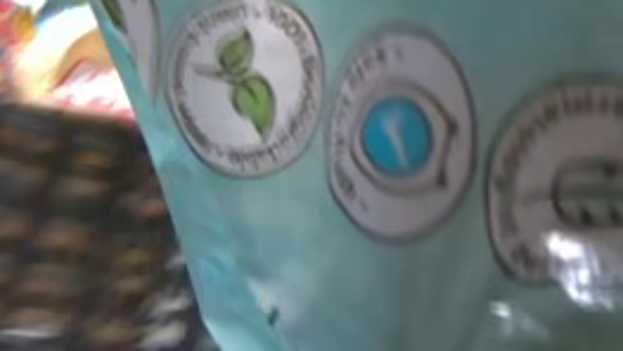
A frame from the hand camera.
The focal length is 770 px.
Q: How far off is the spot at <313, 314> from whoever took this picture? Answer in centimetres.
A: 8.2 centimetres
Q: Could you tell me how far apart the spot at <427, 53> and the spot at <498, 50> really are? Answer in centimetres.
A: 0.7 centimetres
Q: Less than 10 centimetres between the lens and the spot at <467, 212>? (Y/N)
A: Y
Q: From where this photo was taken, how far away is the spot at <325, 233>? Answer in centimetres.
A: 8.0 centimetres
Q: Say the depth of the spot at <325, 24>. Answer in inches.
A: 3.1 inches
